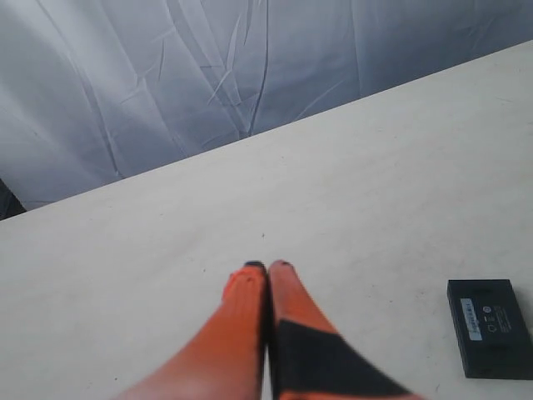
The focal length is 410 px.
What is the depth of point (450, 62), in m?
0.876
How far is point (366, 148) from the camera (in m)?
0.622
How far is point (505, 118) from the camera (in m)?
0.609
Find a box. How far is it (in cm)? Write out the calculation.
Position in the image: (490, 327)
Edges: (481, 279), (503, 378)
Span in the image = sqrt((503 - 481)**2 + (378 - 279)**2) = 101 px
True span ~ 8.6 cm
Distance from the camera = focal length * true span / span in the image = 410 * 8.6 / 101 = 34.9 cm
